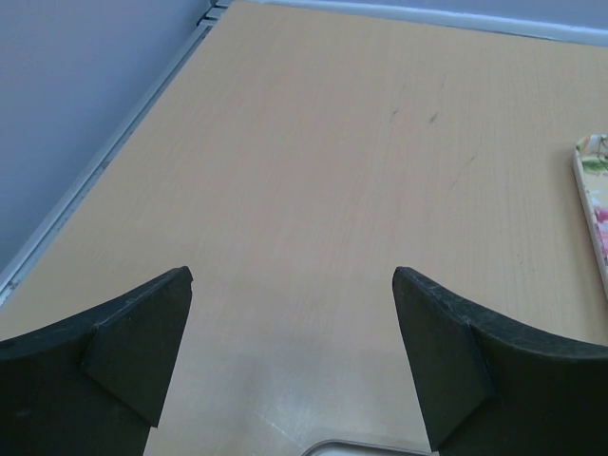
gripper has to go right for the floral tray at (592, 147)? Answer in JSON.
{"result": true}
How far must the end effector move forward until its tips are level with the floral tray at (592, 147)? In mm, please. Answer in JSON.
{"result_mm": 154}
